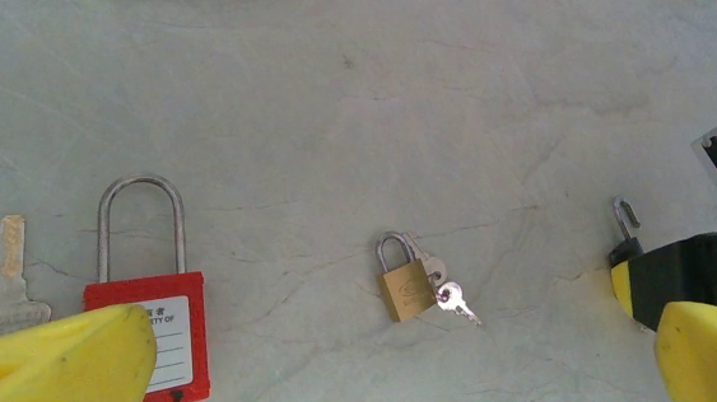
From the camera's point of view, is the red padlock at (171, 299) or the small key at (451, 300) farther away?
The small key is farther.
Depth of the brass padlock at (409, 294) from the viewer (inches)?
I'd estimate 9.7 inches.
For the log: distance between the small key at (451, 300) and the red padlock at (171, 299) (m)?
Straight line: 0.142 meters.
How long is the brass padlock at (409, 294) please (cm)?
Estimated 4.2 centimeters.
